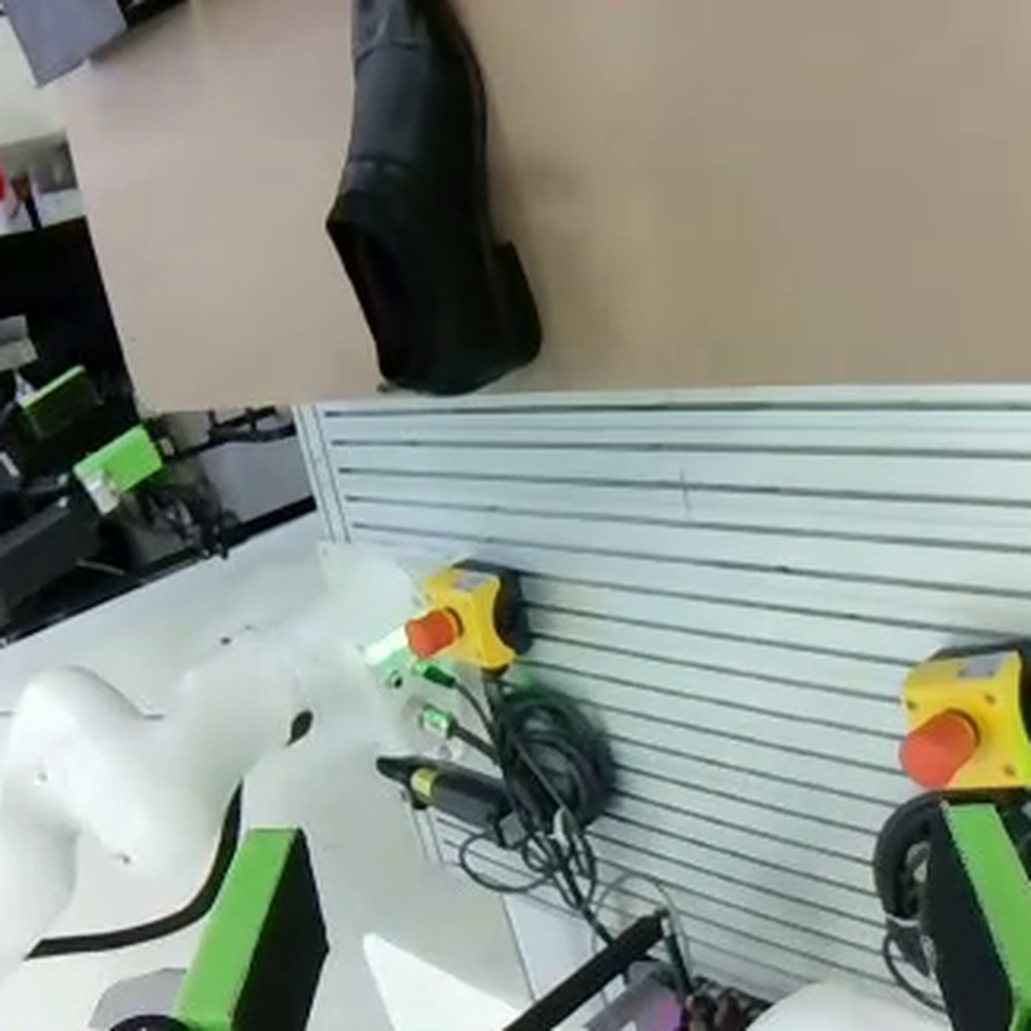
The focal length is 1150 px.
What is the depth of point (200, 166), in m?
0.893
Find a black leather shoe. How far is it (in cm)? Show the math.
Position in the image: (438, 286)
Edges: (339, 189), (484, 155)
Span in the image = √((484 − 339)² + (189 − 155)²) = 149 px
Physical span ≈ 8.8 cm
Distance from the camera = focal length × physical span / span in the image = 1150 × 8.8 / 149 = 67.9 cm
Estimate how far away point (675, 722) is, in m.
0.950
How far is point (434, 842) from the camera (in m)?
1.312
